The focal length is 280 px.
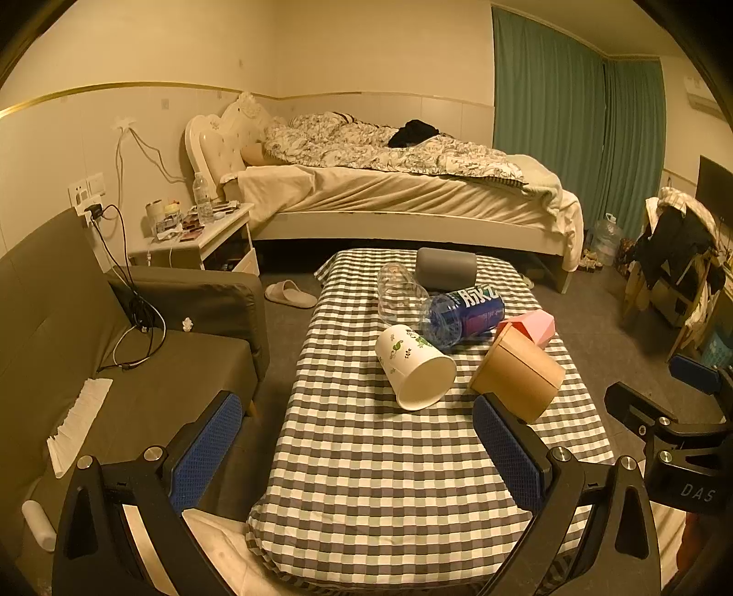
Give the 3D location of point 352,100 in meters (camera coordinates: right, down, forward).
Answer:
(-0.038, -2.000, 2.094)

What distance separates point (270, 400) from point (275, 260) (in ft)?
3.27

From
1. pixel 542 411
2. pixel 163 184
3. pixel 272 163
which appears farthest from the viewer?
pixel 272 163

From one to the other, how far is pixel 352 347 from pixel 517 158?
1.88 metres

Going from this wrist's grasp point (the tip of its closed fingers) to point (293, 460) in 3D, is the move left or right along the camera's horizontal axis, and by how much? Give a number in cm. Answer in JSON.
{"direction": "left", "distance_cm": 6.0}

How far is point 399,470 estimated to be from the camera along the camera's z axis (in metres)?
0.23

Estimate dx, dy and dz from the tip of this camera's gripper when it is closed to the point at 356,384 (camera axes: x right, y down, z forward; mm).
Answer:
(0, 47, 191)

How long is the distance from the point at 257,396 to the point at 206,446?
89.1cm

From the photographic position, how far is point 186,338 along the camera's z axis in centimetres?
67.8

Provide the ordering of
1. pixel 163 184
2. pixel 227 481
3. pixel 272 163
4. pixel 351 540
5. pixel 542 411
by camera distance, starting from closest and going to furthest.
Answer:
1. pixel 351 540
2. pixel 542 411
3. pixel 227 481
4. pixel 163 184
5. pixel 272 163

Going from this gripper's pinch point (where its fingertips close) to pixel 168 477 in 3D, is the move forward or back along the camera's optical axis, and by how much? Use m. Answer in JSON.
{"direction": "back", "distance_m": 0.075}

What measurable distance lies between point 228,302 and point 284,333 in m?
0.50

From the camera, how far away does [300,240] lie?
166.7 cm

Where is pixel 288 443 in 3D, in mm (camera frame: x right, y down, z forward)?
(-68, 130, 258)

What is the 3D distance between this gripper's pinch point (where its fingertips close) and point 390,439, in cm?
16.5

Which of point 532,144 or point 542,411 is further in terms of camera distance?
point 532,144

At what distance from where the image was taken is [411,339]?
29.6 centimetres

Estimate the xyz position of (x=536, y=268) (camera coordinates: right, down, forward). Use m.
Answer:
(1.159, -0.293, 1.528)

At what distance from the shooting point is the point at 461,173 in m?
1.13

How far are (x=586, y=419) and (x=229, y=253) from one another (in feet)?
4.62

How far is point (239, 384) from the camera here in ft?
2.14

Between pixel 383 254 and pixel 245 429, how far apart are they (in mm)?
660

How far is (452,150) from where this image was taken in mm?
1466

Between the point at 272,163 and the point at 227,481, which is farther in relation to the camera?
the point at 272,163

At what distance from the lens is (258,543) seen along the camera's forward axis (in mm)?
173

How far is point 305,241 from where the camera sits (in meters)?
1.67

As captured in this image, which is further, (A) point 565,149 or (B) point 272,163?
(A) point 565,149
